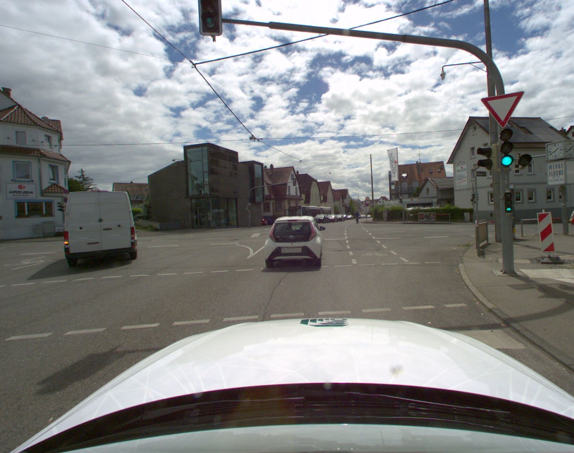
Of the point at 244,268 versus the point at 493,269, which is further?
the point at 244,268

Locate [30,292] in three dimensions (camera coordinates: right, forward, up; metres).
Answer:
(-5.67, 7.22, -1.42)

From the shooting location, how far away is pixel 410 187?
214 feet

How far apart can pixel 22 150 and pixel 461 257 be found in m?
35.7

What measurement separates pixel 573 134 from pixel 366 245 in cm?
4203

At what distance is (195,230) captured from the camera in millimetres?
33943

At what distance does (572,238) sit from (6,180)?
134ft

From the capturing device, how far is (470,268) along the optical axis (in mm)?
6855

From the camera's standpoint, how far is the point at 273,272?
7728mm

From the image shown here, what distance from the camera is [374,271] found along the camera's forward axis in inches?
283

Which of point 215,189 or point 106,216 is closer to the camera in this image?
point 106,216

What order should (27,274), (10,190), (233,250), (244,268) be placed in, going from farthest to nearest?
(10,190)
(233,250)
(27,274)
(244,268)

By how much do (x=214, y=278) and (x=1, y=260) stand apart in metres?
12.5

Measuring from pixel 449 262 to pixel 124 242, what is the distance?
10551 mm

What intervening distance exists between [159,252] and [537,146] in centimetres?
3719

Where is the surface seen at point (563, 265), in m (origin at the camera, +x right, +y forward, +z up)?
(6.49, 6.04, -0.93)

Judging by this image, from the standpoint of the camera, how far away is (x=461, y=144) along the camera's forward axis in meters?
35.2

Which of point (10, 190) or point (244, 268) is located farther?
point (10, 190)

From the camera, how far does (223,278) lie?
7368 millimetres

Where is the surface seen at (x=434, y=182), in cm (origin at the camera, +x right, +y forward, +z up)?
(2339, 4248, 690)

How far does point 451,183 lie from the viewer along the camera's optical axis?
1504 inches

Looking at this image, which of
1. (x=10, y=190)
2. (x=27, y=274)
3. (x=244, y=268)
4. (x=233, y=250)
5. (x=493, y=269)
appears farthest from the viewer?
(x=10, y=190)

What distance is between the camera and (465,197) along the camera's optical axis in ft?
116
